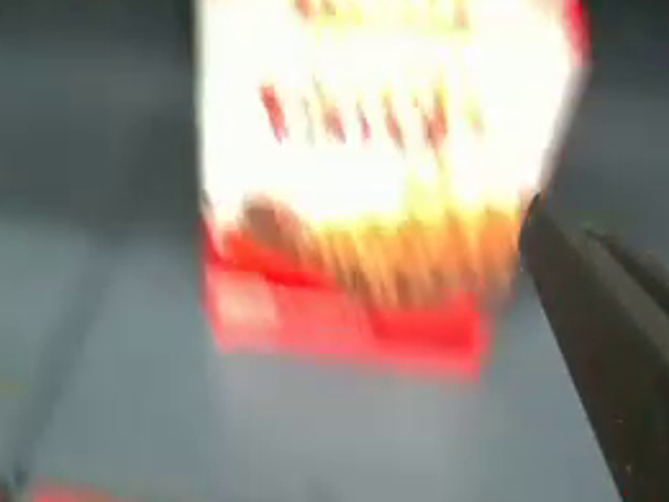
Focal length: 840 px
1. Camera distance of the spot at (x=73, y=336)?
11.9 inches
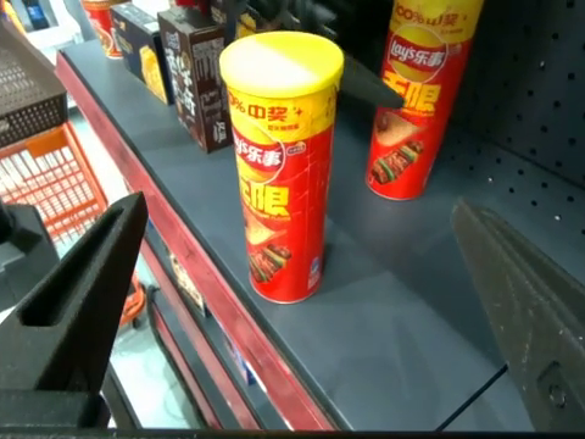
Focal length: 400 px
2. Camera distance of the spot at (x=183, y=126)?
21.2 inches
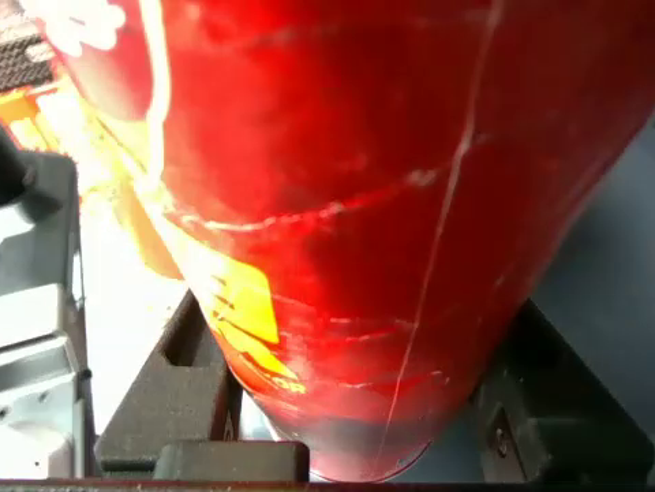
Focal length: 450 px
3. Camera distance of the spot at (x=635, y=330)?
9.0 inches
